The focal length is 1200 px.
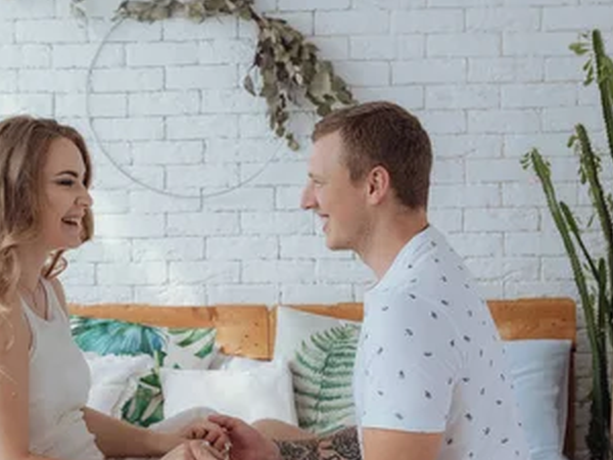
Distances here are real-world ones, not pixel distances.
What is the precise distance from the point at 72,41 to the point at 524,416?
185cm

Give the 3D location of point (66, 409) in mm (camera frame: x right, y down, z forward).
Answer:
(-489, 367, 2403)

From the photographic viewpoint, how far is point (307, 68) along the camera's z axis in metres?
3.81

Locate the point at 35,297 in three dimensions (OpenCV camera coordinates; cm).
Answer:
(-55, 14, 241)

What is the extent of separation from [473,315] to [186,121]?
1.95 meters

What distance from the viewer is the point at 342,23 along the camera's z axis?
12.8ft

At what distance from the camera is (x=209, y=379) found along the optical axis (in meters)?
3.42

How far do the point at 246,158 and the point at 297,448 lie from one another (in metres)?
1.54

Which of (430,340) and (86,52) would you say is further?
(86,52)

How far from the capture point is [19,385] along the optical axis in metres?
2.21

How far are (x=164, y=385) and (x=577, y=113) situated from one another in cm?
158

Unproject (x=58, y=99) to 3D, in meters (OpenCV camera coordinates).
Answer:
(-0.81, -0.43, 3.90)

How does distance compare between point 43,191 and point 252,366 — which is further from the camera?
point 252,366

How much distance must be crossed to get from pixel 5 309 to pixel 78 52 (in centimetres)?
186

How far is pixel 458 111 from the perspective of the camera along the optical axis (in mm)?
3907

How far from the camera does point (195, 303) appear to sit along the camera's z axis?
155 inches

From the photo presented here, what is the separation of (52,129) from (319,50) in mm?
1600

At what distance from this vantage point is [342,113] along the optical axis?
226 centimetres

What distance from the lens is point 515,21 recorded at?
3902 millimetres

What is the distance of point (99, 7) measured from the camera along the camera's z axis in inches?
153

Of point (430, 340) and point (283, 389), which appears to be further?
point (283, 389)
